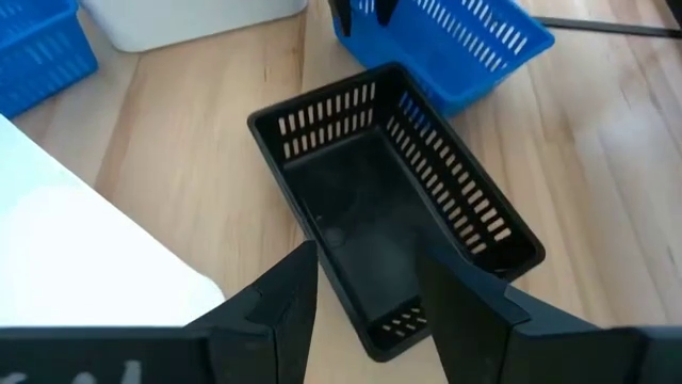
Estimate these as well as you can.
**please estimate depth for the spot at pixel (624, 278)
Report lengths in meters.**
Maybe 0.242 meters.

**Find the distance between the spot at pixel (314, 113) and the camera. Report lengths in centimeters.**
Depth: 23.0 centimeters.

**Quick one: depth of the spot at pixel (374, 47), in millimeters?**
272 millimeters.

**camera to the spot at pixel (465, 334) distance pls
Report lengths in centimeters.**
7.6 centimeters or so.

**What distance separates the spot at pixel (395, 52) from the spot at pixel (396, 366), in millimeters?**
Roughly 210 millimeters in a straight line.

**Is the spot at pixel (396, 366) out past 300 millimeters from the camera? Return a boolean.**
False

